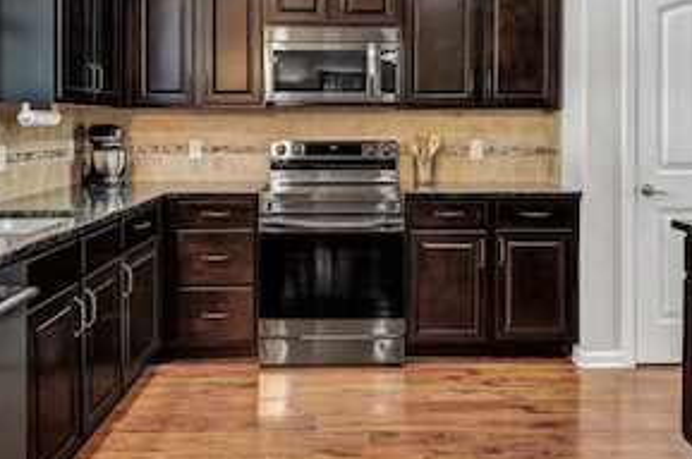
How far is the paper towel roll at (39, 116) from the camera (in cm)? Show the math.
Opposite edges: (16, 115), (62, 117)
Physical size ≈ 22.7 cm
Apparent size = √((62 - 16)² + (117 - 115)²) = 46 px
Focal length ≈ 720 px
Distance from the camera = focal length × physical size / apparent size = 720 × 22.7 / 46 = 355.3 cm
